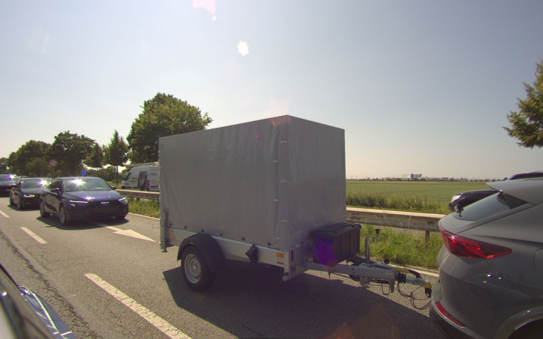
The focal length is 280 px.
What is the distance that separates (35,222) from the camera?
914 cm

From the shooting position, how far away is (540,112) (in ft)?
47.1

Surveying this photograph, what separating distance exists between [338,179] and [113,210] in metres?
7.76

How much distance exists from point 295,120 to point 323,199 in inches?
39.2

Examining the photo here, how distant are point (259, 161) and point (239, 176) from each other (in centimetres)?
36

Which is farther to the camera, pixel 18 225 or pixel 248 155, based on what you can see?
pixel 18 225

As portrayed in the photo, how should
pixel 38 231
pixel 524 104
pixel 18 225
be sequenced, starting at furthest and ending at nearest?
pixel 524 104
pixel 18 225
pixel 38 231

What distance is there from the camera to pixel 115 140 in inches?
2107

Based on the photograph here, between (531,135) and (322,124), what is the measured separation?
58.9 feet

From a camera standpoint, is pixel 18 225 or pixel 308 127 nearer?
pixel 308 127

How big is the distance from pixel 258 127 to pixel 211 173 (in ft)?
3.14

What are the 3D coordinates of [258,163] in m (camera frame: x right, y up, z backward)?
(-0.10, 0.06, -3.12)

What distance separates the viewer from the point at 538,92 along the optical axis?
14.9 m

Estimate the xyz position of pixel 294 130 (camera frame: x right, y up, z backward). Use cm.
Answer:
(28, 39, -293)

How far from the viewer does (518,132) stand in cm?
1527

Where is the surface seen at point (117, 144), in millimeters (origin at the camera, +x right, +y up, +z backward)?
(-27996, 4355, -52869)

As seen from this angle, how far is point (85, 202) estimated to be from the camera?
27.3ft

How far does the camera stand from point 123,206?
8785 mm

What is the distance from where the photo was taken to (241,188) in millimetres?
3255

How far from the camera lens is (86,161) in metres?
60.1

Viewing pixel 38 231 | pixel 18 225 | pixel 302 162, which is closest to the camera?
pixel 302 162

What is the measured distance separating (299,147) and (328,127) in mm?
724

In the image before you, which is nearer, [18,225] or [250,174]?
[250,174]
